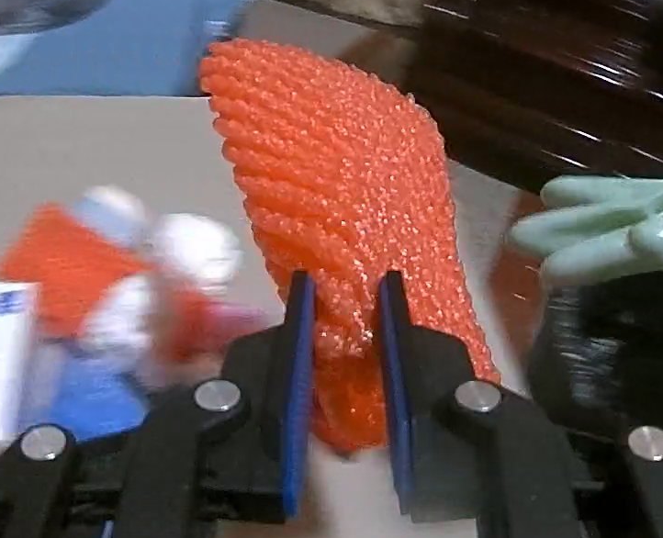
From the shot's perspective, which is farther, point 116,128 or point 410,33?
point 410,33

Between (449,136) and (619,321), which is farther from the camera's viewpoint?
(449,136)

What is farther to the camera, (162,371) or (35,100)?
(35,100)

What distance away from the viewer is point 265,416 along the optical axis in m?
0.083

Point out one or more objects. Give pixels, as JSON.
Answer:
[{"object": "orange net", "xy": [342, 185]}]

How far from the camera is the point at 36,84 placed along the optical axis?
53.6cm

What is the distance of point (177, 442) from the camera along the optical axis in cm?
7.3

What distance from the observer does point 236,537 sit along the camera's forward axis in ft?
0.859

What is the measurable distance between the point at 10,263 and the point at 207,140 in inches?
9.34

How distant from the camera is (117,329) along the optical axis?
258 mm

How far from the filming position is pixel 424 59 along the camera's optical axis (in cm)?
131.1

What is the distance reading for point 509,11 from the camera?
1424mm

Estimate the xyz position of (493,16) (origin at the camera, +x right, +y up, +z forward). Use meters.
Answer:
(0.427, 0.646, 1.327)

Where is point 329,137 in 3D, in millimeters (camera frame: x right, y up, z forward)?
(-1, 39, 164)

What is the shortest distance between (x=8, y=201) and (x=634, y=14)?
5.726 feet

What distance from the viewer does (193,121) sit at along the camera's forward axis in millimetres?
517

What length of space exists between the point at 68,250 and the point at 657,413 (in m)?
0.528

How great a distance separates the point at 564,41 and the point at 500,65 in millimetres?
233
